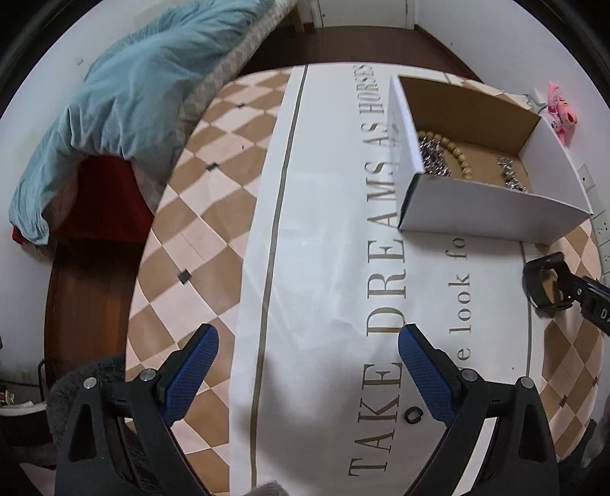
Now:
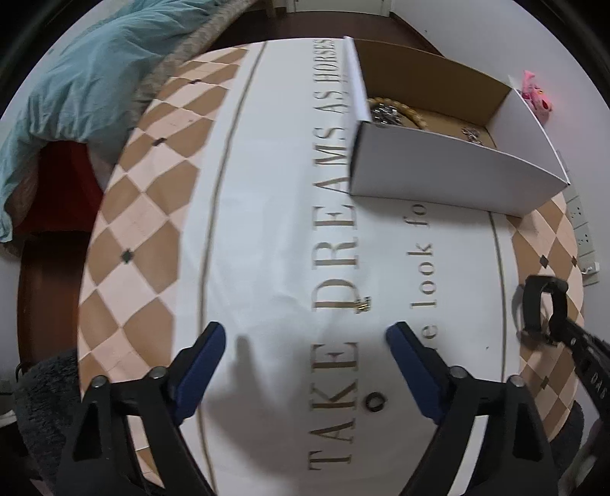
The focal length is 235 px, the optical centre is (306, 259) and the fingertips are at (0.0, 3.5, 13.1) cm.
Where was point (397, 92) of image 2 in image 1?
[437, 124]
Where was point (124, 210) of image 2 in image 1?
[179, 231]
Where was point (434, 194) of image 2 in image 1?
[473, 229]
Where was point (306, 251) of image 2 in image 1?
[361, 281]
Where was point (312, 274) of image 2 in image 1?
[366, 302]
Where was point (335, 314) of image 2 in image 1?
[385, 338]
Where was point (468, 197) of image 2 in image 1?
[502, 231]
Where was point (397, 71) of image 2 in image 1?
[439, 106]
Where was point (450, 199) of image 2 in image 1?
[487, 233]
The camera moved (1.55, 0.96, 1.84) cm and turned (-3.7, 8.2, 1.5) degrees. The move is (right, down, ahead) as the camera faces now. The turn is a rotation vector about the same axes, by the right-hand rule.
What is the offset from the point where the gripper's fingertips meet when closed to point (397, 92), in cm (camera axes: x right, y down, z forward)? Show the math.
Same point in image 1: (437, 124)
Lens distortion: too large to triangulate
Depth ≈ 16.7 cm
Right of the camera ≈ 8.5 cm
Down from the camera ≈ -15.7 cm
Offset = (right, down, depth) − fingertips = (8.5, -15.7, 16.7) − (0.0, 3.5, 13.1) = (8.5, -19.2, 3.6) cm
Between the fingers? no
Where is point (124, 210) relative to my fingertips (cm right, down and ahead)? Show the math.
Same point in image 1: (179, 231)
Lens distortion: too large to triangulate
Depth ≈ 16.6 cm
Right of the camera ≈ -17.0 cm
Down from the camera ≈ -4.6 cm
Offset = (right, down, depth) − fingertips = (-17.0, -4.6, 16.6) − (0.0, 3.5, 13.1) = (-17.0, -8.1, 3.5) cm
Between the fingers? no
